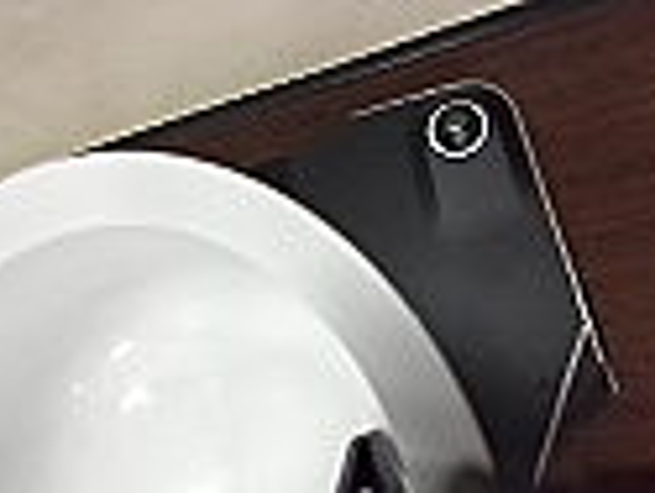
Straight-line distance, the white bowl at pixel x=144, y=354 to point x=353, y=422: 8cm.
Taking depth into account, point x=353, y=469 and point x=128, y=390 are 10cm apart.
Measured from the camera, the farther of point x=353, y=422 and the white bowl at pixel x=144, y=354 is the white bowl at pixel x=144, y=354.
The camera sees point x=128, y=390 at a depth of 17cm.
